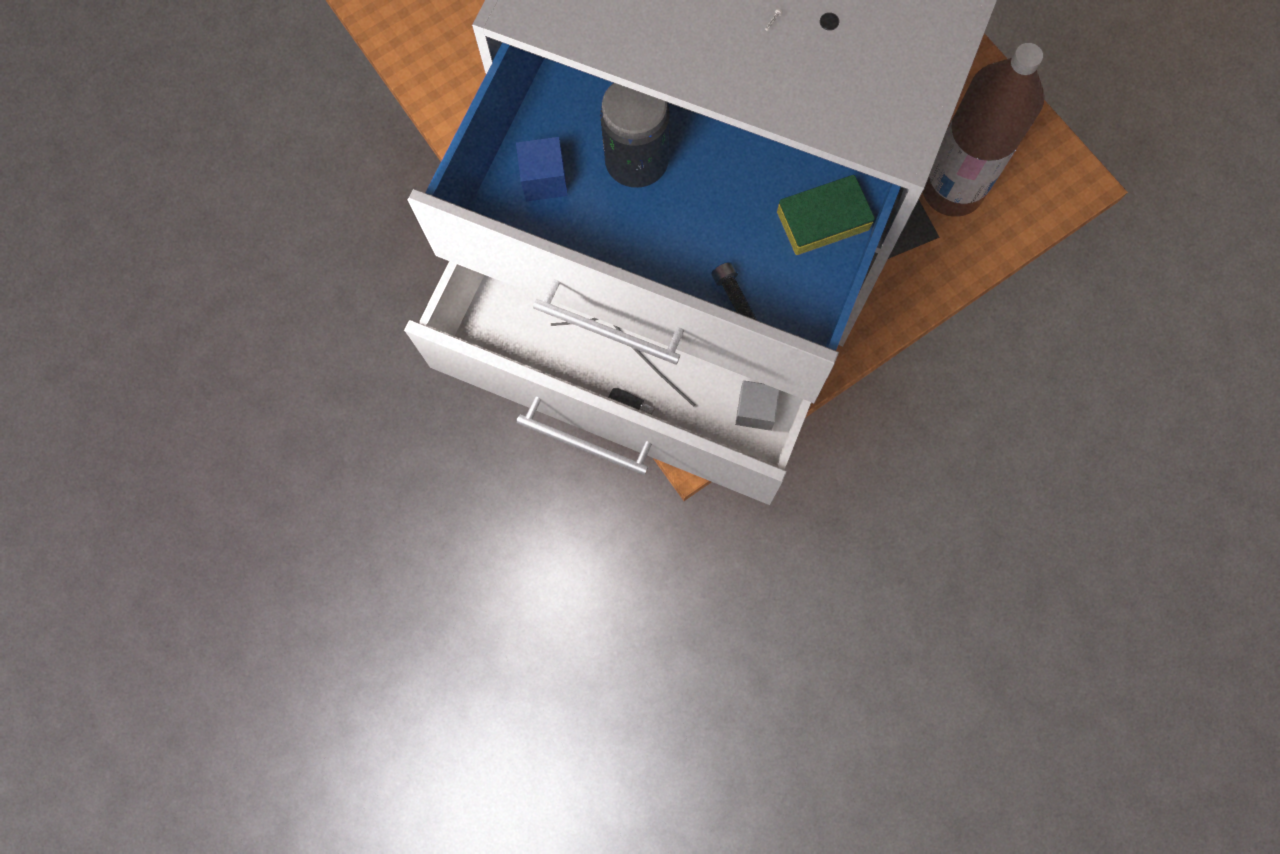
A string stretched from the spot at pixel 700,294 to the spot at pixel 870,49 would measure 29.0 centimetres.
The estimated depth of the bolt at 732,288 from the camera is 108.8 centimetres.
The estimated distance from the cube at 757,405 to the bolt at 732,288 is 15.6 centimetres.
